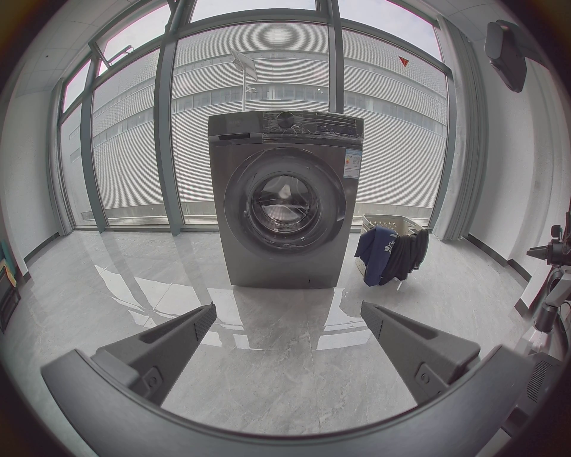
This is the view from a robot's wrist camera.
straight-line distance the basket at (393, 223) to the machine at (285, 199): 837 millimetres
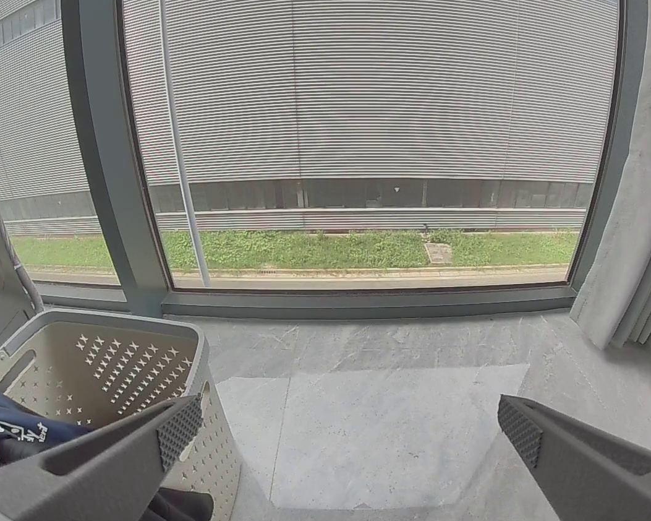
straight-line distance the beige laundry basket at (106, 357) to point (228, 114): 655 millimetres
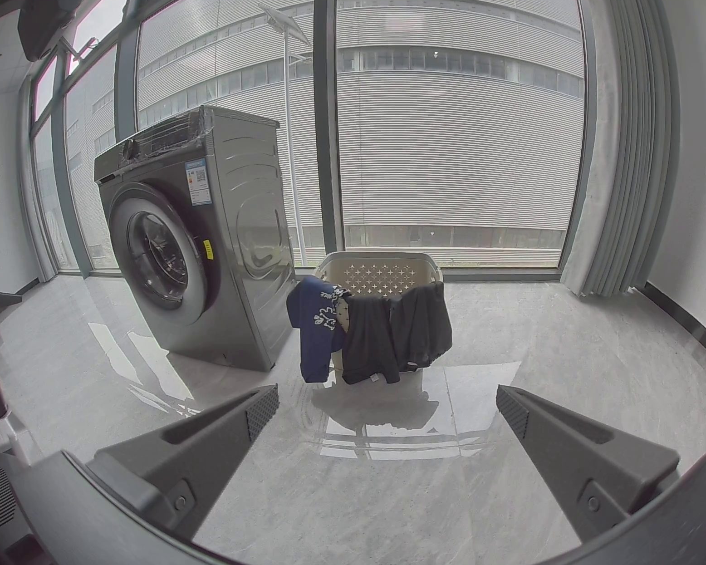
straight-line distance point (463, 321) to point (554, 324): 459 millimetres
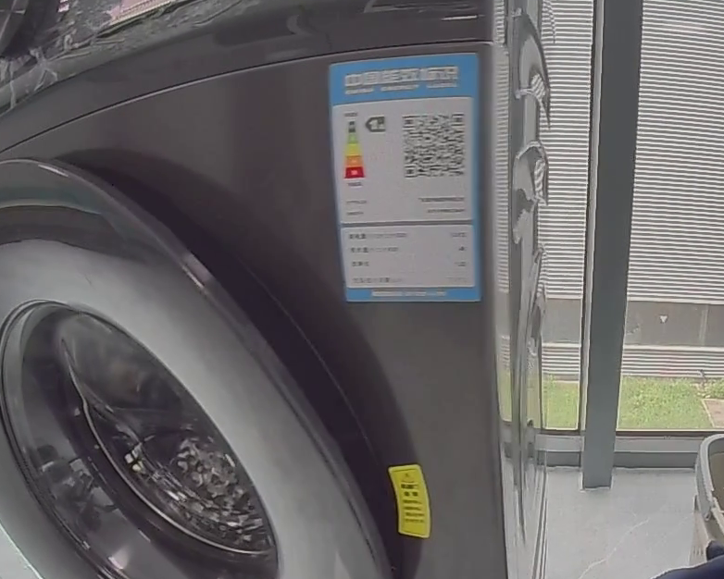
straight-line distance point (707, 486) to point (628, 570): 410 millimetres
